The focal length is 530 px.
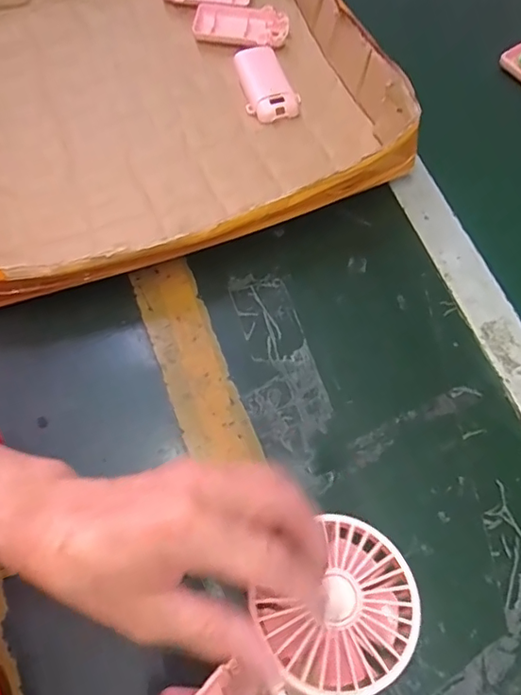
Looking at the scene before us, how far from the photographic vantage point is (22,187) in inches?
17.76

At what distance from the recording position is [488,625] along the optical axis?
33.7 cm

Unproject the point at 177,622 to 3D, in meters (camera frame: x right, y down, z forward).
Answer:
(-0.034, 0.114, 0.220)

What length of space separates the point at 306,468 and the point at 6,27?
0.516m

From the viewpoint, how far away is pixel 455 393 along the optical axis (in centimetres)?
40.0

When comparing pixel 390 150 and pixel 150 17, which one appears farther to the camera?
pixel 150 17

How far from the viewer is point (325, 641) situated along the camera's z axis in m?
0.269

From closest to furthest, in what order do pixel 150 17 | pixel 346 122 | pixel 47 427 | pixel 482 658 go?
pixel 482 658, pixel 47 427, pixel 346 122, pixel 150 17

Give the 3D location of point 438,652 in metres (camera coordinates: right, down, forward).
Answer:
(0.110, 0.189, 0.330)

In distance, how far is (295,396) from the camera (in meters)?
0.397

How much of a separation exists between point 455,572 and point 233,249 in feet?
0.947

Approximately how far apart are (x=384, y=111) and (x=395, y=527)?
0.344 m

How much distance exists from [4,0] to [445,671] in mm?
682

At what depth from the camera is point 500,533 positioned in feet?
1.181

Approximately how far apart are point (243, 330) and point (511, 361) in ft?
0.680

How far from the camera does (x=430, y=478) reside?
14.74 inches

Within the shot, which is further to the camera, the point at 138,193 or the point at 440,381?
the point at 138,193

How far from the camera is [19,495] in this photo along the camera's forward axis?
0.246m

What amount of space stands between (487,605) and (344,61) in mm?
483

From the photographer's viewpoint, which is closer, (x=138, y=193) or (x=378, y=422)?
(x=378, y=422)

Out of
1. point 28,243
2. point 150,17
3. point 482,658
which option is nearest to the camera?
point 482,658

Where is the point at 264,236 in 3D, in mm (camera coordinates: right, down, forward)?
(4, -93, 446)

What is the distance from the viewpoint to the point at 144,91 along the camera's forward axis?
20.35 inches
